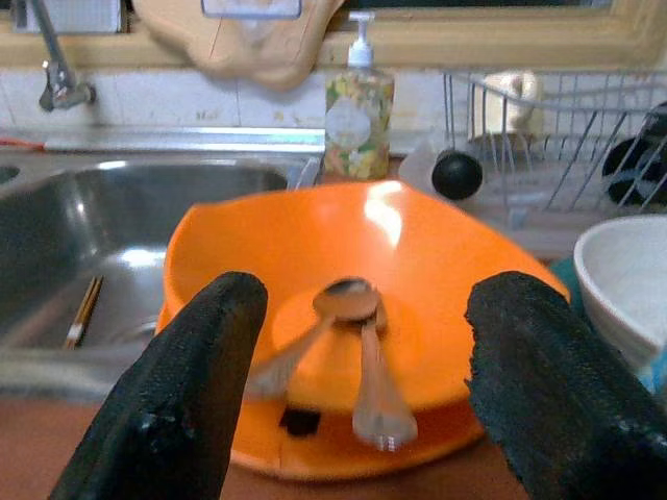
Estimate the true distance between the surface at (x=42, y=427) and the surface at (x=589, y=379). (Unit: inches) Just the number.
10
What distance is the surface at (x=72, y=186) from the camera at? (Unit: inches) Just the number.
22
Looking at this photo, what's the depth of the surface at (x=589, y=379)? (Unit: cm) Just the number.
6
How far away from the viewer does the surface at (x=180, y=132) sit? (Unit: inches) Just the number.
25
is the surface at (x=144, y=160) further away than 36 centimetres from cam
Yes.
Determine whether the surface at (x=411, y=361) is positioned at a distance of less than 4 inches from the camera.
No.
